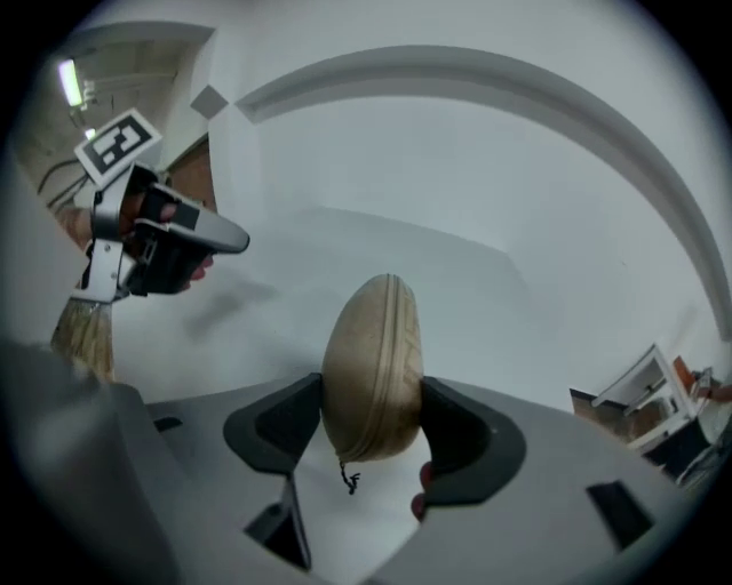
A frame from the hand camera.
How far off is the spot at column 333, row 134 from the spot at column 366, row 146?
1) 114 millimeters
2) 215 millimeters
2
depth from camera for the spot at column 333, row 134
1) 1161 millimeters
2) 718 millimeters
2
What's the distance between the spot at column 367, row 195 and the spot at column 247, row 303?
1) 561 millimeters
2) 789 millimeters
2
How far away does the spot at column 367, row 195 sit from the point where this was shot?
1) 1796 millimeters
2) 840 millimeters
3) 393 millimeters
4) 3842 millimeters
2
Give me the range from the camera to the spot at column 427, row 325.
1) 295 millimeters
2) 186 millimeters
3) 468 millimeters
4) 117 millimeters
1
What's the z-distance of the spot at column 406, row 138 from the camera?
1) 950 millimeters
2) 614 millimeters
2
